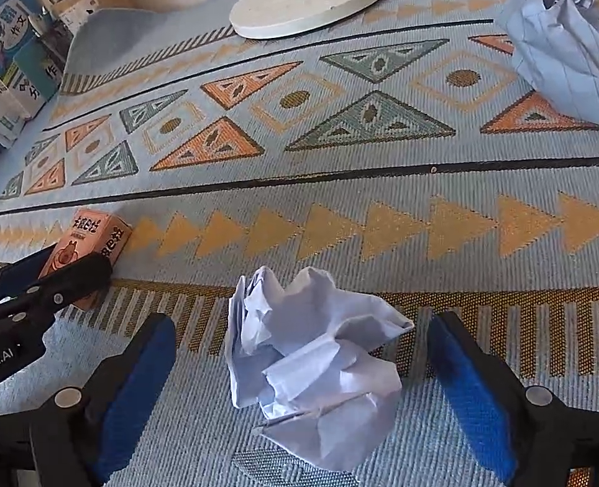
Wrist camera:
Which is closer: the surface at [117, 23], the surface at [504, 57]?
the surface at [504, 57]
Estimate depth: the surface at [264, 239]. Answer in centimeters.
17.0 centimeters
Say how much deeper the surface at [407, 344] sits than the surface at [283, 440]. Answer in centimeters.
3.3 centimeters
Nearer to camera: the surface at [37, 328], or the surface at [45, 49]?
the surface at [37, 328]
